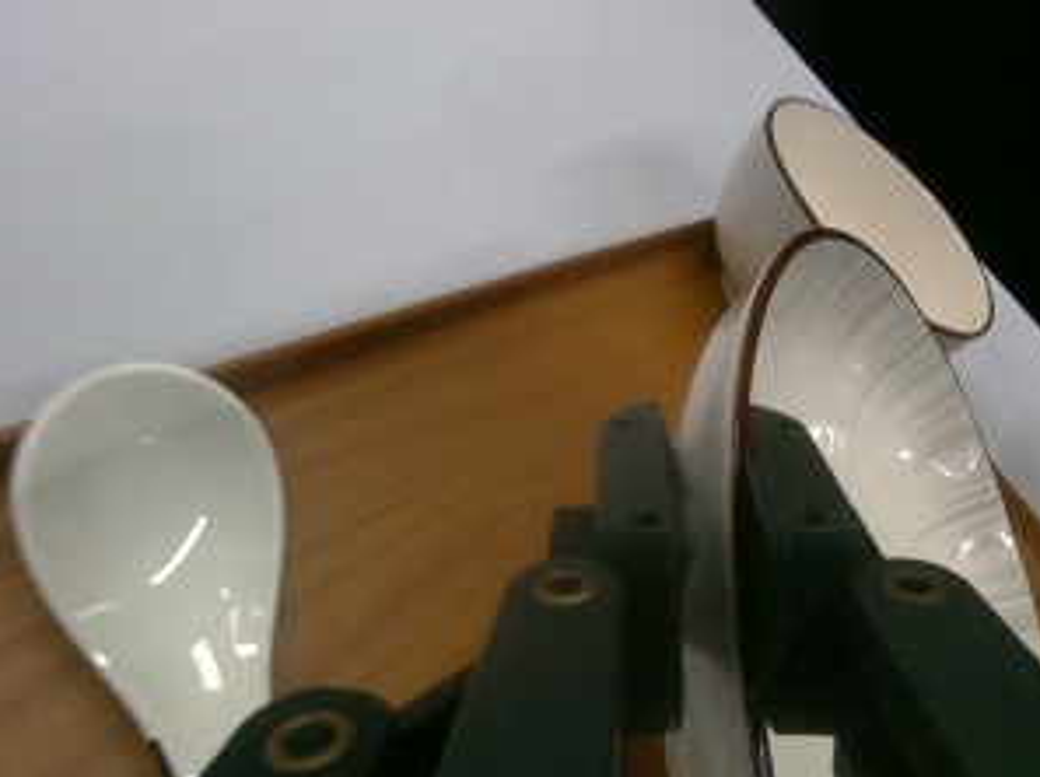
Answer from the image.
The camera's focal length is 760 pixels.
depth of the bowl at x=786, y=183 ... 248 millimetres
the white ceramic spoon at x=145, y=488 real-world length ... 65 millimetres
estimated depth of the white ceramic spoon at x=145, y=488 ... 143 millimetres
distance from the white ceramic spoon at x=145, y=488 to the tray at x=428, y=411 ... 73 millimetres
